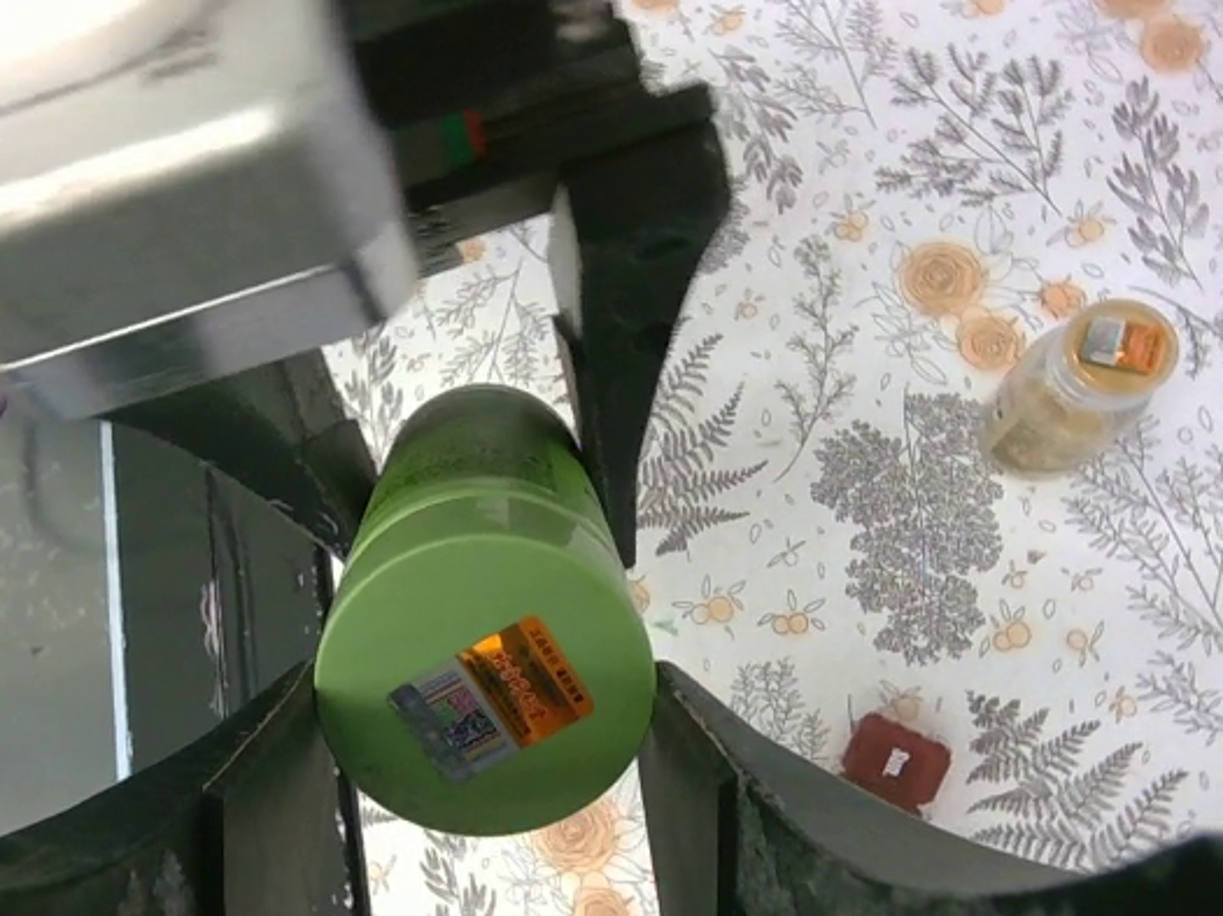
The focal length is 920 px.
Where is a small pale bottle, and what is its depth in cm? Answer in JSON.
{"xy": [1084, 383], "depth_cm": 33.9}
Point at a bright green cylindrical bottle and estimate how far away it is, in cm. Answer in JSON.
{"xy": [485, 658], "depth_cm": 13.2}
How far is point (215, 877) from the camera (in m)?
0.088
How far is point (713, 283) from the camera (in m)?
0.479
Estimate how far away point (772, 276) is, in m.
0.472
